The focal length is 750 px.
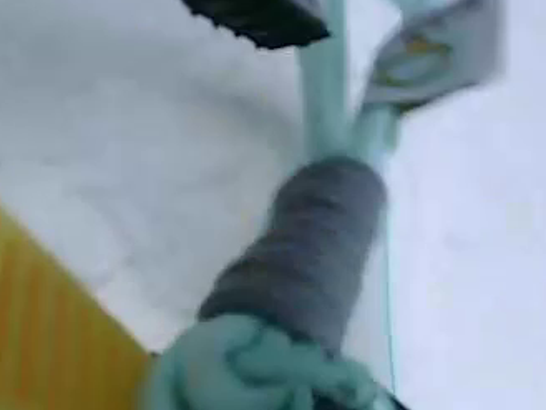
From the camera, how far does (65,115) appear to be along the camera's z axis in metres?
0.26

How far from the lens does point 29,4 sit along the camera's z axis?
0.26 meters

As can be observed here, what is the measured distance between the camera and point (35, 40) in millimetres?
260

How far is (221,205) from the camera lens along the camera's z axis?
29.7cm

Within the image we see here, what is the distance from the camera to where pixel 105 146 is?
0.27 metres

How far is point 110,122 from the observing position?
10.75 inches

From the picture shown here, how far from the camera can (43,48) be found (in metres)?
0.26

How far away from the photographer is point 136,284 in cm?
27.4

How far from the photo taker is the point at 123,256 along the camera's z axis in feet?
0.89
